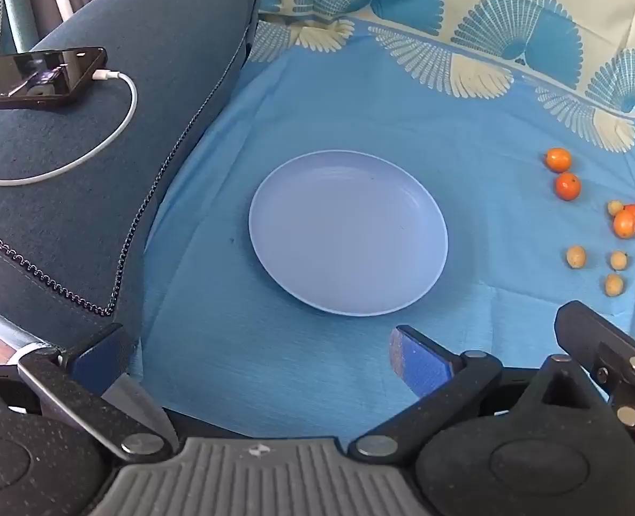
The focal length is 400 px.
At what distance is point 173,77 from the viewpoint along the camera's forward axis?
35.3 cm

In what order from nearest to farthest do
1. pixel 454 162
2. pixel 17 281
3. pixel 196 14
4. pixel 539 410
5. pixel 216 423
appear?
pixel 539 410 < pixel 17 281 < pixel 216 423 < pixel 196 14 < pixel 454 162

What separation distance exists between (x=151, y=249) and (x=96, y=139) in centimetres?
13.2

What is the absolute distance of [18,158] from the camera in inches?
8.57

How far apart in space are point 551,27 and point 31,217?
0.778 m

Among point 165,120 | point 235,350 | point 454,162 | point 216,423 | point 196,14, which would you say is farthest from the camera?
point 454,162

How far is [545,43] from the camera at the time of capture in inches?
21.50

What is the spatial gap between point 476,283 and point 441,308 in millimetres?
51

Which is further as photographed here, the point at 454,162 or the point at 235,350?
the point at 454,162

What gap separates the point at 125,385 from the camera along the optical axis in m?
0.270

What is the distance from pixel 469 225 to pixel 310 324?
8.29 inches

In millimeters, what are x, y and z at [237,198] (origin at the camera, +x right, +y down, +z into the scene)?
(-82, -61, 402)

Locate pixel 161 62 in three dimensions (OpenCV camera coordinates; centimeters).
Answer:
(-14.9, -19.2, 33.5)

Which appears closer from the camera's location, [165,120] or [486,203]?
[165,120]

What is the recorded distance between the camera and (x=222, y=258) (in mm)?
364

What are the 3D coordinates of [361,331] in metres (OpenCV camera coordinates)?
(0.038, 0.064, 0.341)

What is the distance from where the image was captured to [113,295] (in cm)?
28.4

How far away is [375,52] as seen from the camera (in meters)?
0.555

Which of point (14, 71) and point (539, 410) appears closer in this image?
point (539, 410)

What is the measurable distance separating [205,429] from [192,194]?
0.236m

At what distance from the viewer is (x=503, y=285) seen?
0.380m

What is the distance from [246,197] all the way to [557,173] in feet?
1.387

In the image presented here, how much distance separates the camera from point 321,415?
30.3cm
